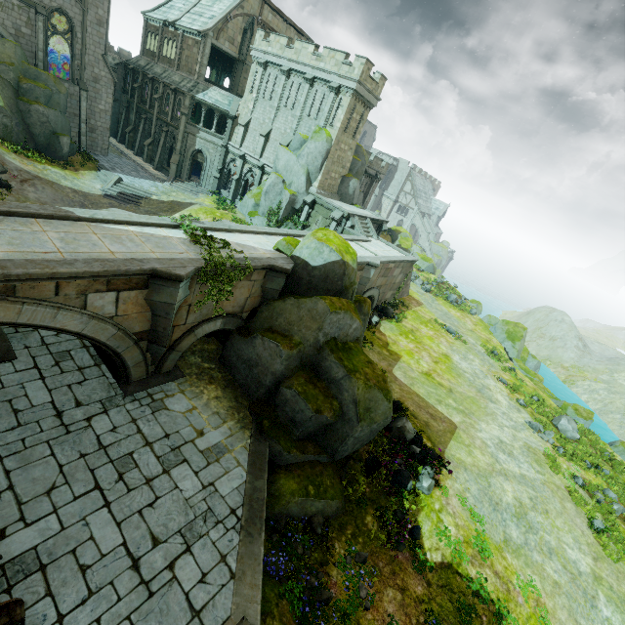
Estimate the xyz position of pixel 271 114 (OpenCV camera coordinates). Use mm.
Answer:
(-4059, -19805, 31297)

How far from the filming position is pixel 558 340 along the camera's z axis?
197 ft

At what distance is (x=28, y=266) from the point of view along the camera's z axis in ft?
24.1

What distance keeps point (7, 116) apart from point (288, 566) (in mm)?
36306

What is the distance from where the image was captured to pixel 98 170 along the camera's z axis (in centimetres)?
3089

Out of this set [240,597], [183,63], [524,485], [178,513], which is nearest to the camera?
[240,597]

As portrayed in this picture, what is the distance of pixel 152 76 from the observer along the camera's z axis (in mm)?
35906

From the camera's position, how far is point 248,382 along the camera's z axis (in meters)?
13.4

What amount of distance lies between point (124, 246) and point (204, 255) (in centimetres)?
250

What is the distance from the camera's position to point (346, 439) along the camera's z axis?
481 inches

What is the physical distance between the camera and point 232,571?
26.8ft

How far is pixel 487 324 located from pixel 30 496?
132ft

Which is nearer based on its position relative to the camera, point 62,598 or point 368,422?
point 62,598

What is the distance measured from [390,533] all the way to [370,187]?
125 feet

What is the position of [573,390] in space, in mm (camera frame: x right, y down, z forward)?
(43208, 12841, 51688)

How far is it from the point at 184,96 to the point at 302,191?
1806 centimetres

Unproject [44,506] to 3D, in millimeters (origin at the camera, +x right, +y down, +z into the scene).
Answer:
(-6682, 4832, 7789)

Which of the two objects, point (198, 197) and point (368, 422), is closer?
point (368, 422)

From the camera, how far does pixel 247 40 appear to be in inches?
1351

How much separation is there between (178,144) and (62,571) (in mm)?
38174

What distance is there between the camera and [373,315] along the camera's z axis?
2422 centimetres

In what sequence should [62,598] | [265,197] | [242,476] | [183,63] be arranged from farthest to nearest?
1. [183,63]
2. [265,197]
3. [242,476]
4. [62,598]

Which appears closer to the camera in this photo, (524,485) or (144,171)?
(524,485)
